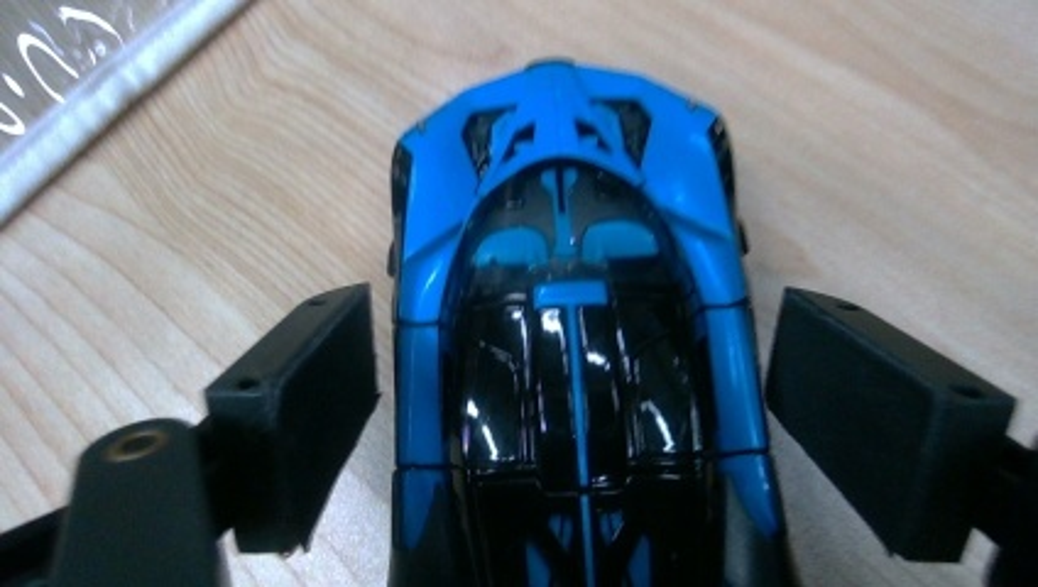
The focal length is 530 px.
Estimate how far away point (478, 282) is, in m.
0.09
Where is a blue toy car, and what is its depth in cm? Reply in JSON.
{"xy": [586, 475], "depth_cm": 7.4}
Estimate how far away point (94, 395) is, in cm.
12.2
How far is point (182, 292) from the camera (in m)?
0.13
